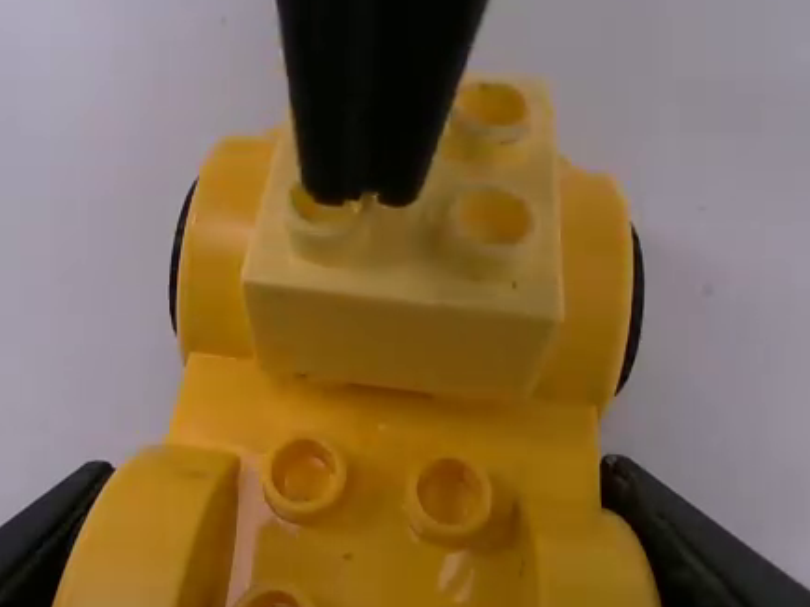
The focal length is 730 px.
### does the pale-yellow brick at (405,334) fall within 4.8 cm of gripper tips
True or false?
True

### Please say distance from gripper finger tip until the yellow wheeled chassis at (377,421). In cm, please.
1.5

